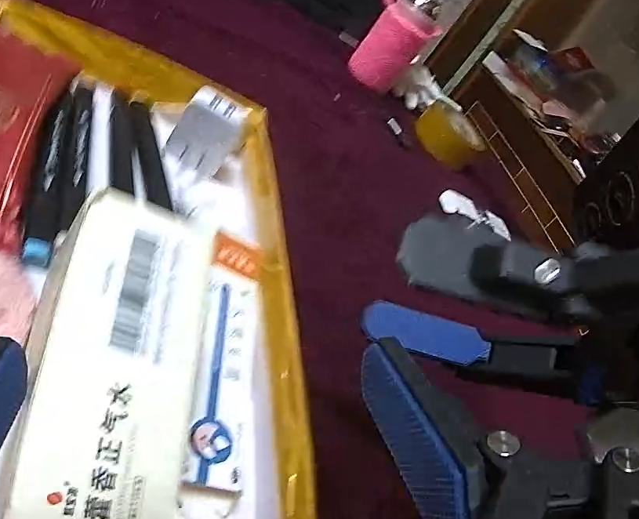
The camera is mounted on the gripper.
Which is further into the scene, the spot at pixel (250, 502) or the spot at pixel (426, 128)?
Answer:
the spot at pixel (426, 128)
Which is further into the scene, the spot at pixel (369, 456) or the spot at pixel (369, 316)?
Answer:
the spot at pixel (369, 456)
Which is further into the scene, the spot at pixel (561, 218) or the spot at pixel (388, 263)?
Answer:
the spot at pixel (561, 218)
From this vantage point, how far off is the spot at pixel (440, 125), in m?
Answer:
about 0.685 metres
